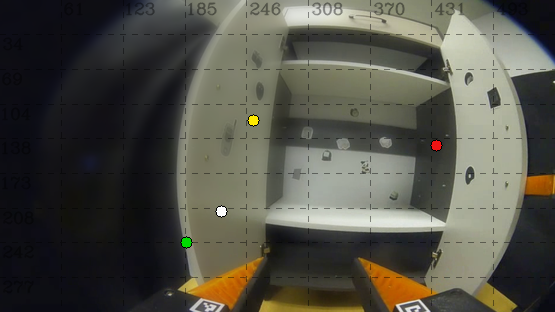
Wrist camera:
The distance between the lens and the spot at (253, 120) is 32.1 cm.
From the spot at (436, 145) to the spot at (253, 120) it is 51.3 cm.
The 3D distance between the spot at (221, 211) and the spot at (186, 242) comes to 7.1 cm.
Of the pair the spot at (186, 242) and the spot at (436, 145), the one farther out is the spot at (436, 145).
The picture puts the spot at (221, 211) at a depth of 22.8 cm.
